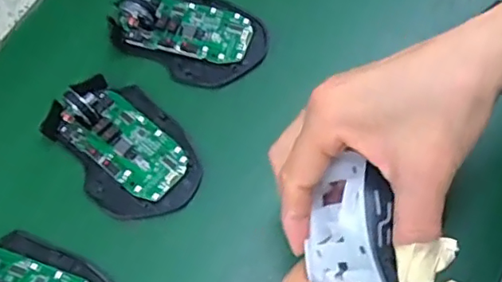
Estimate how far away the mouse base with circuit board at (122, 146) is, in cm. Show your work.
Endpoints: (75, 84), (172, 212)
Actual span: about 10.9 cm
Apparent span = sqrt((172 - 75)^2 + (212 - 84)^2) = 161 px
Focal length: about 550 px
Depth = focal length * actual span / apparent span = 550 * 10.9 / 161 = 37.2 cm
